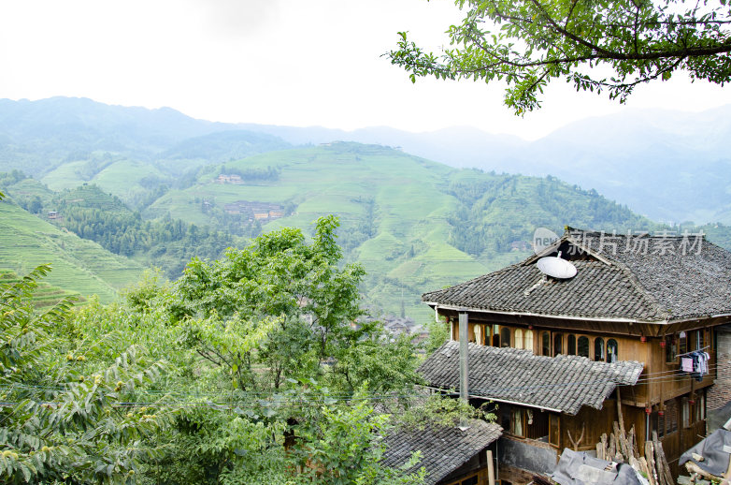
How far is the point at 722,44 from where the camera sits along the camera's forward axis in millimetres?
4846

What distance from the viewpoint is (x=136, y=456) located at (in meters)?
5.91

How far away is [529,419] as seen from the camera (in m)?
13.4

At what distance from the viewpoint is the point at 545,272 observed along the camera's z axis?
14484mm

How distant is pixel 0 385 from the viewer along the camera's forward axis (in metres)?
5.83

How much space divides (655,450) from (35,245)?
59167 millimetres

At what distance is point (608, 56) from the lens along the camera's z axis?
5.07 metres

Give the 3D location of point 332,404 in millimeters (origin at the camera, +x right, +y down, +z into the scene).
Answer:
(-741, 3620, 11235)

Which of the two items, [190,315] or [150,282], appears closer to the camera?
[190,315]

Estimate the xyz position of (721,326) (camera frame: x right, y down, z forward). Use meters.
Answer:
(10.90, 2.57, 15.41)

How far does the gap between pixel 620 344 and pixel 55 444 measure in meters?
12.3

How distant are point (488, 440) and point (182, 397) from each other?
298 inches

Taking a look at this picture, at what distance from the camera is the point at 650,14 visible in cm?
497

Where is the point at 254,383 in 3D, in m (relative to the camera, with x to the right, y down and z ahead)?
(-2.79, 3.54, 12.68)

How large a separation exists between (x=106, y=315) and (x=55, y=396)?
1069 cm

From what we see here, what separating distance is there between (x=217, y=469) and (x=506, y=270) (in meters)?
10.4

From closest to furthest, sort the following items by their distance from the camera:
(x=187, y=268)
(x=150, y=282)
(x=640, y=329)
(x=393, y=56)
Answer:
(x=393, y=56) < (x=640, y=329) < (x=187, y=268) < (x=150, y=282)

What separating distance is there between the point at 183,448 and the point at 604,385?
31.1 feet

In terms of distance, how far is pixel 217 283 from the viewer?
14737 millimetres

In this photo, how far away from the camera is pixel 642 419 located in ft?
42.2

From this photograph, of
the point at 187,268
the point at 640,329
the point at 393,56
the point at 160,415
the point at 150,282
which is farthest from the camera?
the point at 150,282

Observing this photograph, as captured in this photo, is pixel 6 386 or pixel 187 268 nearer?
pixel 6 386

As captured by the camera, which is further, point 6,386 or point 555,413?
point 555,413
